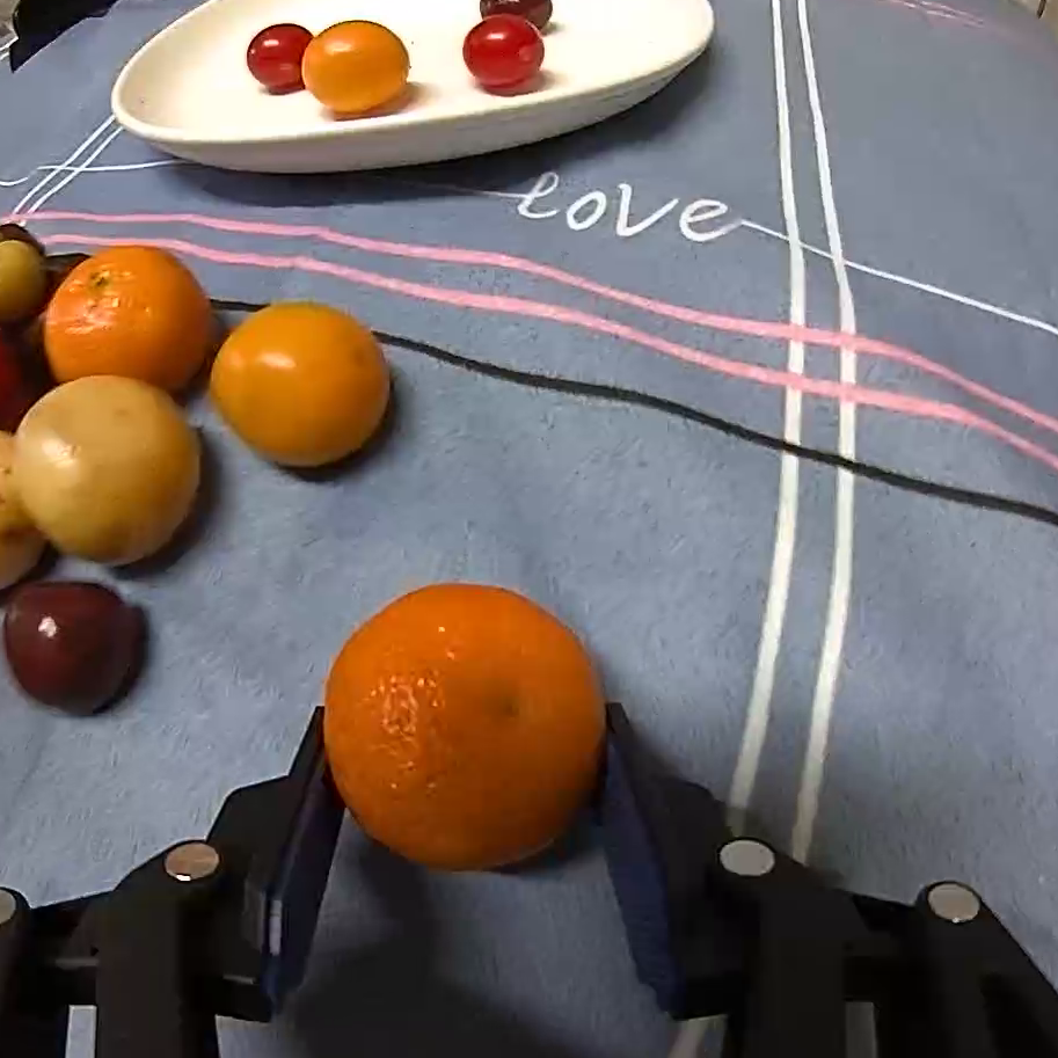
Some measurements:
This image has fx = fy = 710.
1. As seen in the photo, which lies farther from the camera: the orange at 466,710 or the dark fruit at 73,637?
the dark fruit
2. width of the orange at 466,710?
1.6 inches
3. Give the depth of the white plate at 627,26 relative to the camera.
9.8 inches
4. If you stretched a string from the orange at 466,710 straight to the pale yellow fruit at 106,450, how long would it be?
3.8 inches
